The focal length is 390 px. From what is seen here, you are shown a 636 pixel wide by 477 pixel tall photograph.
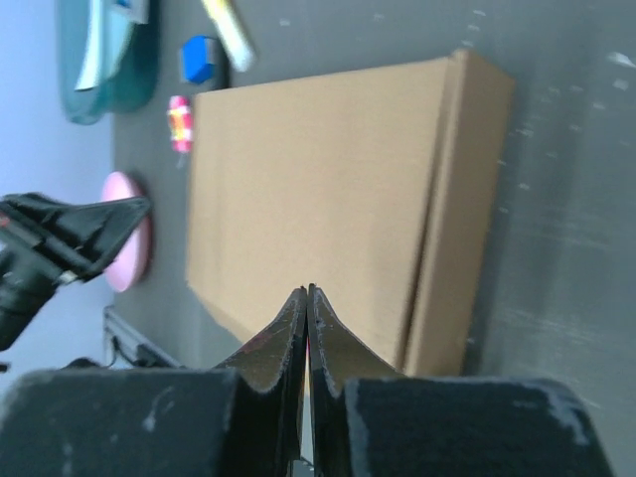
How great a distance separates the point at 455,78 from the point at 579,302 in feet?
0.422

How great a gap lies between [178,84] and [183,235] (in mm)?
201

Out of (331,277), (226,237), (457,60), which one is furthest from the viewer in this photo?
(226,237)

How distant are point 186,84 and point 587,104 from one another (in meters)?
0.456

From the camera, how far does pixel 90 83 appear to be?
2.087 ft

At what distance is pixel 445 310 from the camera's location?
0.690ft

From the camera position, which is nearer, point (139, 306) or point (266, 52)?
point (266, 52)

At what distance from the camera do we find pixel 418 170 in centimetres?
18.9

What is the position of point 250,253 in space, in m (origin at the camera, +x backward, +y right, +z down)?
(-0.294, -0.050, 0.009)

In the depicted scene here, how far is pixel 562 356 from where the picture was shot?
20.3 cm

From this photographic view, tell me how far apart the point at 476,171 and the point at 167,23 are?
0.518 meters

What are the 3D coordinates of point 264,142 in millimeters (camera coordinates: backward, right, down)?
(-278, -38, -71)

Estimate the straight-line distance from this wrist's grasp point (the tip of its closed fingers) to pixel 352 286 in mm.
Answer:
74

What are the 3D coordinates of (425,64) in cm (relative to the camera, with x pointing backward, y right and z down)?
(-18.5, 5.2, -8.5)

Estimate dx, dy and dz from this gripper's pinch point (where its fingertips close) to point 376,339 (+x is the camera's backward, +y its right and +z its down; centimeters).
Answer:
(-5.9, 3.5, 3.2)

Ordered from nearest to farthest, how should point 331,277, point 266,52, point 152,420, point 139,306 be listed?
point 152,420 < point 331,277 < point 266,52 < point 139,306

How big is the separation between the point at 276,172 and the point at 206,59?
24.3cm

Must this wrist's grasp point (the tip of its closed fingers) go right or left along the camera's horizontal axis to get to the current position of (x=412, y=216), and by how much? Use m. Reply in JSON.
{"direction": "right", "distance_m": 0.050}

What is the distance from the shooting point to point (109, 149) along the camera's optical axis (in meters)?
0.753

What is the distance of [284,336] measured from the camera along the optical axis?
9.6 cm

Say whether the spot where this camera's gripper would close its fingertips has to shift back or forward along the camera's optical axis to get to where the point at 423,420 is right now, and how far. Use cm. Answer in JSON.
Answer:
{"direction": "back", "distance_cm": 11.8}

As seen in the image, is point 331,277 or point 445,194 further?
point 331,277

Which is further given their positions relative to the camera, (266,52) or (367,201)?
(266,52)

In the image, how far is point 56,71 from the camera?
69.1 cm

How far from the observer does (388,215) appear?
201 millimetres

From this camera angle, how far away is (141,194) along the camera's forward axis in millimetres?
612

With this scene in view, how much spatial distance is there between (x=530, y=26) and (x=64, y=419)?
0.257 m
